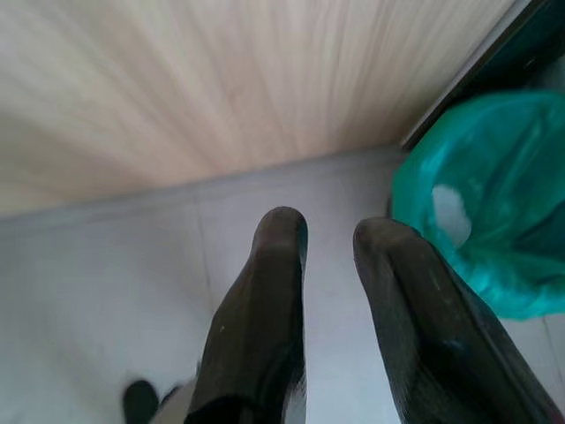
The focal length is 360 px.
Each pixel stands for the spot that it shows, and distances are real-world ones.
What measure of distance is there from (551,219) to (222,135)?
441 millimetres

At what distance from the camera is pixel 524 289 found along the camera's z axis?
39.3 cm

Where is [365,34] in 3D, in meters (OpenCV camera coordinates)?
(0.067, -0.140, 0.286)

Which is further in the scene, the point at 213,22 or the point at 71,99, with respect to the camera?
the point at 71,99

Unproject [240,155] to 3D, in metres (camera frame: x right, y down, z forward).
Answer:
(-0.065, -0.080, 0.542)

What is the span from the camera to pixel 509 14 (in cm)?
29.8

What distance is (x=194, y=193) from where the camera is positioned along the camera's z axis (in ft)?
2.195

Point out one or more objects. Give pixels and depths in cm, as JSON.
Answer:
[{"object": "green bag", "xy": [485, 204], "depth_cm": 52.2}]

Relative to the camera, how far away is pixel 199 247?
657mm

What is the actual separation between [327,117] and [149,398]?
0.563m

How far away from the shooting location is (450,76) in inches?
15.40

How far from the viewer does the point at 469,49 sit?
13.55 inches

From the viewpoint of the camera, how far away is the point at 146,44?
0.245 metres

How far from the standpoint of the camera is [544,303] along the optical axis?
15.24 inches

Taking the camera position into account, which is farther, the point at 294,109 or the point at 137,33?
the point at 294,109

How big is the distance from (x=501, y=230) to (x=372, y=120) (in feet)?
0.811

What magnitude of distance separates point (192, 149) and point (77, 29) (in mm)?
262

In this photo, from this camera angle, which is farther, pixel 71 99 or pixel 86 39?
pixel 71 99
